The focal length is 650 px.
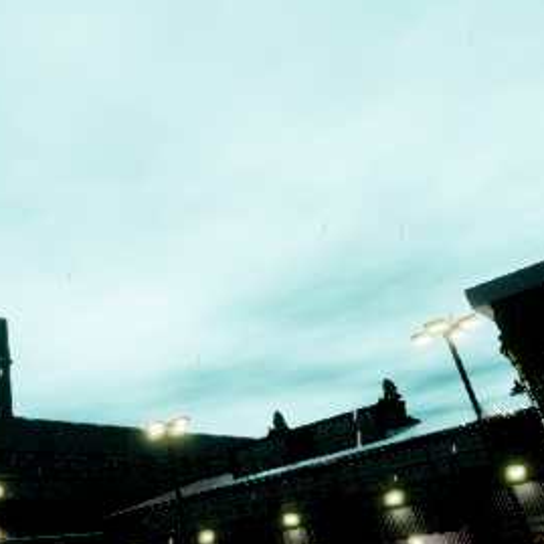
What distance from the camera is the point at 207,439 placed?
64.1 meters

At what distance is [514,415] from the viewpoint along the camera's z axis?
3388cm

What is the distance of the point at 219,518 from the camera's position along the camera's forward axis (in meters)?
40.9

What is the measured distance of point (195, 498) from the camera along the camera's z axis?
41902mm

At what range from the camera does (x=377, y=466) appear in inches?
1450

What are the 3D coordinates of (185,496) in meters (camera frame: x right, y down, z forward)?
(-6.08, 14.21, 42.36)

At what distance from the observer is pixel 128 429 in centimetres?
5485

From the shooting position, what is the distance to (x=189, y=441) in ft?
201

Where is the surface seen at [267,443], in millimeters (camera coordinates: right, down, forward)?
(-921, 10966, 43747)

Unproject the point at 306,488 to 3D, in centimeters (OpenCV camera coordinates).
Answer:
(126, 1191, 3851)

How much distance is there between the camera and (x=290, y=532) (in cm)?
3828

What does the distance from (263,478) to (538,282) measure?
21.4m

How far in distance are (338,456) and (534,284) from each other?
57.8 feet

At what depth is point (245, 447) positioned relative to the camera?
44341 millimetres

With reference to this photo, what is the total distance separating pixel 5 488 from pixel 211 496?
14.2m
